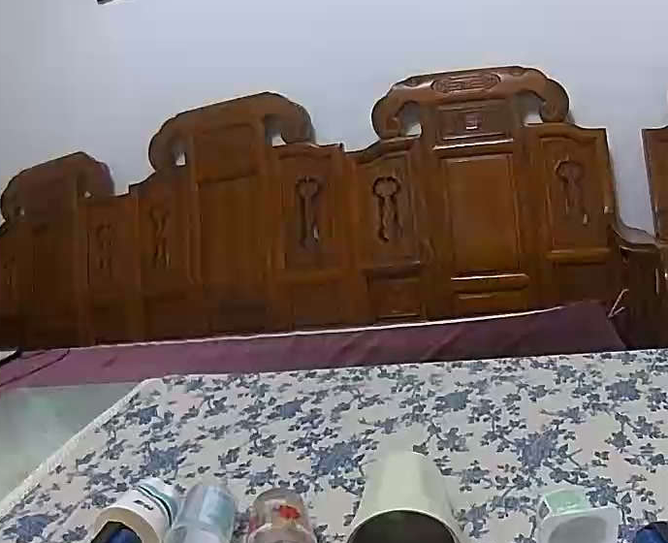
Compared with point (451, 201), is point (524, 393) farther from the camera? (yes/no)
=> no
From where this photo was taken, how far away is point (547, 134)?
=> roughly 1.48 metres
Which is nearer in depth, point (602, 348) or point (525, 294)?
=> point (602, 348)
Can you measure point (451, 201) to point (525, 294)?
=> roughly 0.31 metres
